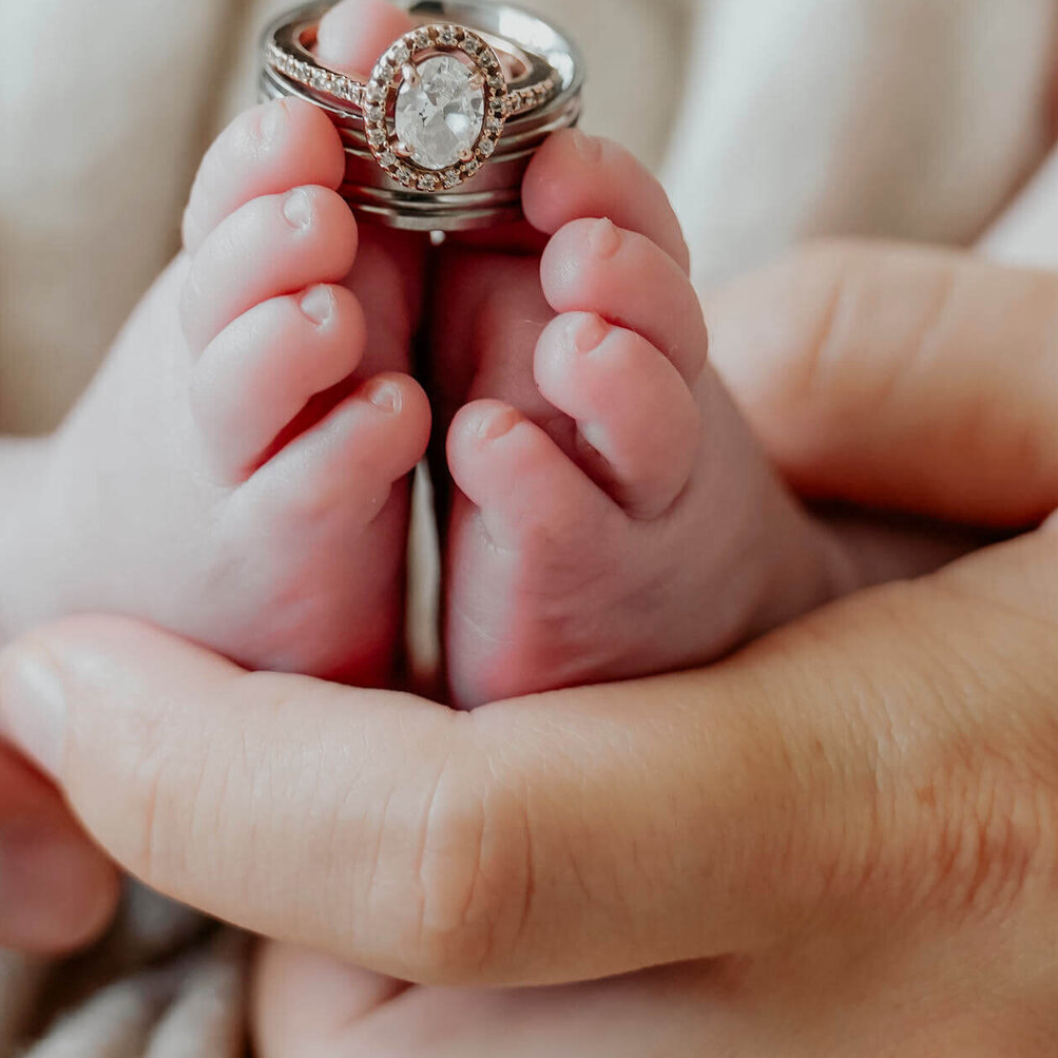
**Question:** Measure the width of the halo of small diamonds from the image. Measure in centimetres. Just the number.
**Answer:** 0.9

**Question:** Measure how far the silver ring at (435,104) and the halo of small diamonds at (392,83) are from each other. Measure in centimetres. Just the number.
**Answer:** 0.3

